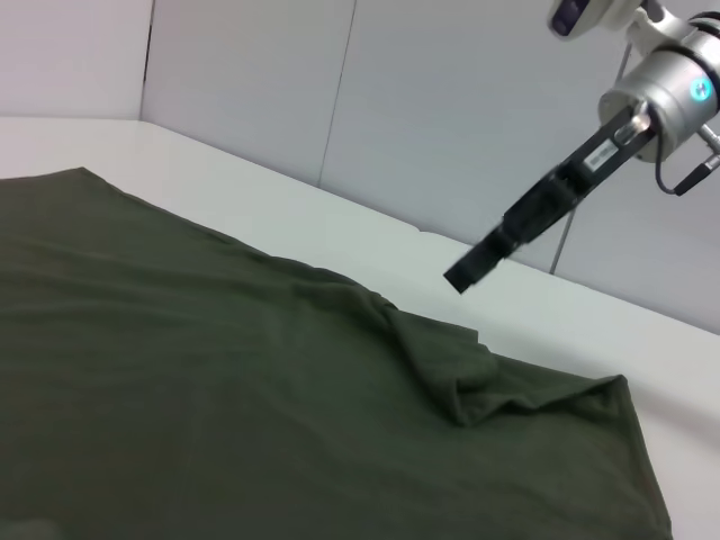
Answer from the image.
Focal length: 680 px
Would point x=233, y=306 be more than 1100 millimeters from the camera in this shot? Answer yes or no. No
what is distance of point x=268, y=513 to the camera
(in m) It's roughly 0.339 meters from the lens.
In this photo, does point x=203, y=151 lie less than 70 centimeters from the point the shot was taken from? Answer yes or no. No
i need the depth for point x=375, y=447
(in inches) Estimated at 16.3 inches.
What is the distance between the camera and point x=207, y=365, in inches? Roughly 18.1 inches.
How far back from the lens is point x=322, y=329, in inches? Looks like 21.7 inches.
